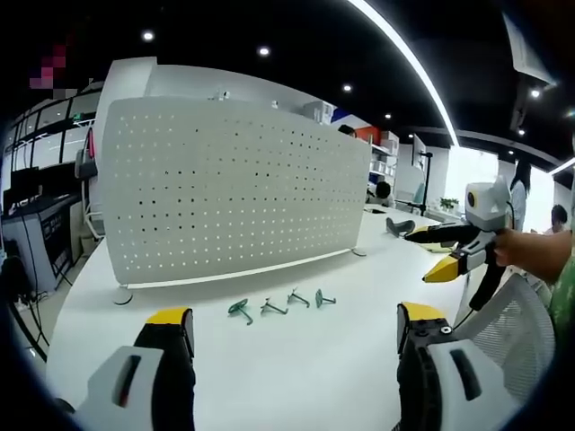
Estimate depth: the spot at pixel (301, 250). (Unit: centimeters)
50.6
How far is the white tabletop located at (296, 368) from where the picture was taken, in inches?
7.8
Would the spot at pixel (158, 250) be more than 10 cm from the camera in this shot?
yes
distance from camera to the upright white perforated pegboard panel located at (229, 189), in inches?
13.9
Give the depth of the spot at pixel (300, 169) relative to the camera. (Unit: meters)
0.433
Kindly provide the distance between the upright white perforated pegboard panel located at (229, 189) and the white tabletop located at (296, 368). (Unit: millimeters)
328
